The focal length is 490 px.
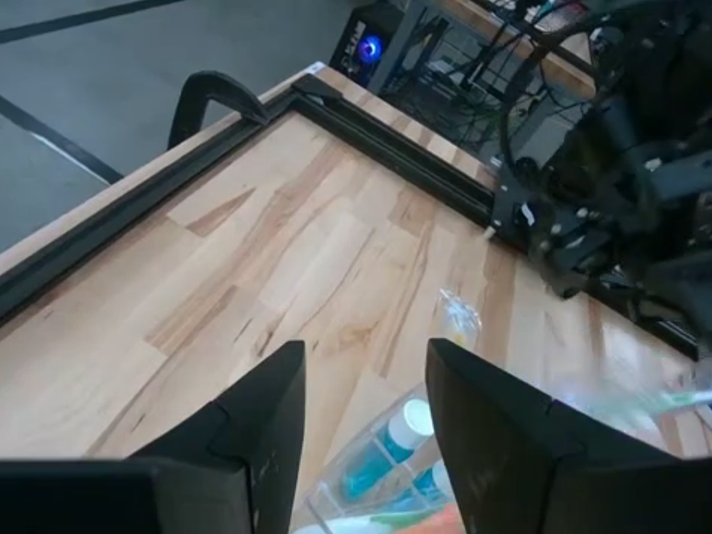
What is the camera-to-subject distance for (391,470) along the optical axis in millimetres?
307

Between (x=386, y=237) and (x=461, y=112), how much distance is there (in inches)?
101.30

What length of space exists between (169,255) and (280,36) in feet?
9.583

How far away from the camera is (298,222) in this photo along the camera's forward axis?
1.651 ft

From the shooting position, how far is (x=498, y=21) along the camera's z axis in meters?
1.646

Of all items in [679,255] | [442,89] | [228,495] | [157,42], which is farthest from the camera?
[442,89]

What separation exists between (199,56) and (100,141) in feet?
3.068

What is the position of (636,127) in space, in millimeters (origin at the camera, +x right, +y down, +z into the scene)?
(185, -92, 331)

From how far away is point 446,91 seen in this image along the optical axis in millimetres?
2943

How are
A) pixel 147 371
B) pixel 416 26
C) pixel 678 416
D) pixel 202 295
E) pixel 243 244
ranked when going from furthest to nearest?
pixel 416 26
pixel 678 416
pixel 243 244
pixel 202 295
pixel 147 371

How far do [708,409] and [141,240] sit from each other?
2.098 feet

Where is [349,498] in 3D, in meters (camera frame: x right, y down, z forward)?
(-0.005, 0.155, 0.321)

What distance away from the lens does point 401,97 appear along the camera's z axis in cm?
269.0

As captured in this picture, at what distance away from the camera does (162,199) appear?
426mm

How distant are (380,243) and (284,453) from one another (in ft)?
1.543

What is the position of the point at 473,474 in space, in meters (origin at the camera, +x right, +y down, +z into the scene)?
(0.020, 0.035, 0.082)

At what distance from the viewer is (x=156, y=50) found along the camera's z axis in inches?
87.61

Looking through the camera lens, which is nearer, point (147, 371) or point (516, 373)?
point (147, 371)

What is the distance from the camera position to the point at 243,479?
54mm

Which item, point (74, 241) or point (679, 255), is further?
point (74, 241)

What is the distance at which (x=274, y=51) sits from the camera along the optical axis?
2.770 m

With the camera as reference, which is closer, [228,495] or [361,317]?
[228,495]

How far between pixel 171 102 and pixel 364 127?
1.624 m
